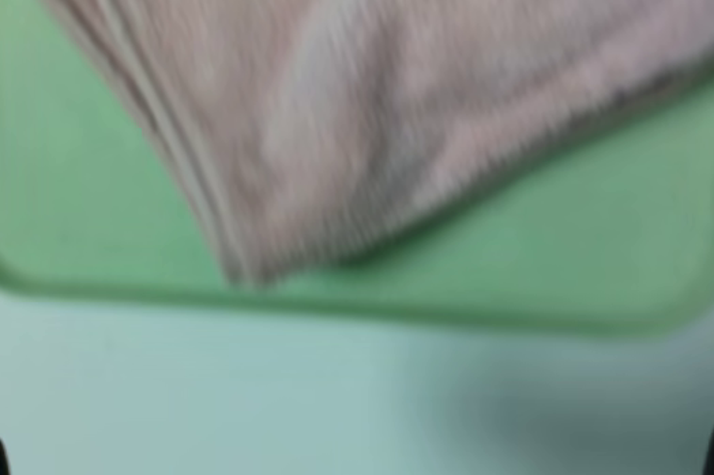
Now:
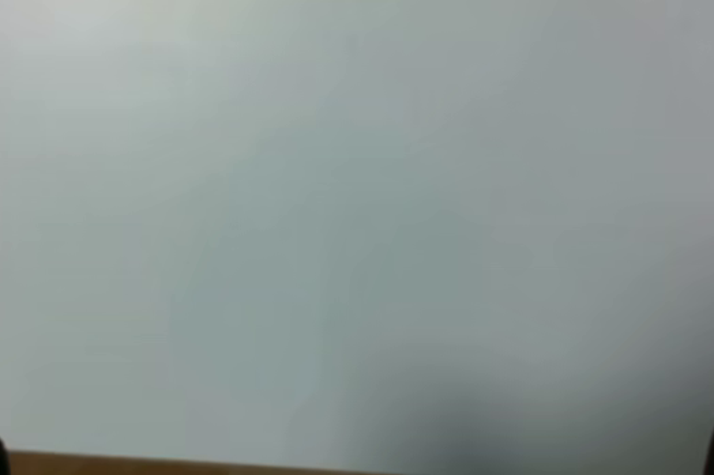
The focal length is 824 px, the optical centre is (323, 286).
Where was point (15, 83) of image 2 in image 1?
[120, 466]
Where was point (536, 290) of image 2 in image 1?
out of view
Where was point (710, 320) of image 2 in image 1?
out of view
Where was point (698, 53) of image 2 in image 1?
out of view
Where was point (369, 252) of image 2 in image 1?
out of view
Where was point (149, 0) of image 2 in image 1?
[240, 395]
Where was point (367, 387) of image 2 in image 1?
out of view
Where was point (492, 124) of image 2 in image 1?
out of view
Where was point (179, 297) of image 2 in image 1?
out of view
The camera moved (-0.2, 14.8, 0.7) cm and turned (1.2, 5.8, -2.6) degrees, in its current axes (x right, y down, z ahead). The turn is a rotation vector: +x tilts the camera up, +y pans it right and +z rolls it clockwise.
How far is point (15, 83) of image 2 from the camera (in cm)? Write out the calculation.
Same point in image 1: (120, 466)
Lens distortion: small
Corrected for the turn = (120, 466) rotated by (-1.2, -5.8, 2.6) degrees = (19, 478)
Disparity in y = 478 − 83 = 395 px
Pixels from centre = 478 − 286 = 192 px
Depth = (focal length × move down − pixels from centre × move ahead) ÷ disparity = (824 × 14.8 − 192 × 0.7) ÷ 395 = (12195.2 − 134.4) ÷ 395 = 12060.8 ÷ 395 = 30.5 cm
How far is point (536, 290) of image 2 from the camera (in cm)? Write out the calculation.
Same point in image 1: out of view, so can't triangulate
Depth by eye ≈ 30.5 cm
